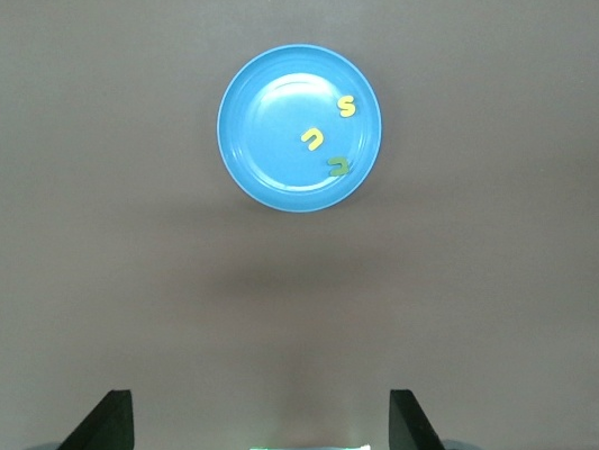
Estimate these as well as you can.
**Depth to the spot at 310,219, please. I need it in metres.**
0.581 metres

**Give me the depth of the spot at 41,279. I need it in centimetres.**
60.0 centimetres

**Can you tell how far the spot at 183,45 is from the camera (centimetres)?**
52.0 centimetres

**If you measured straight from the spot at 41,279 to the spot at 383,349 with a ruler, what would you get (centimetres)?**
50.0 centimetres

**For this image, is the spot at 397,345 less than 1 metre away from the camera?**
yes

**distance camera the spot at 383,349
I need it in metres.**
0.638 metres

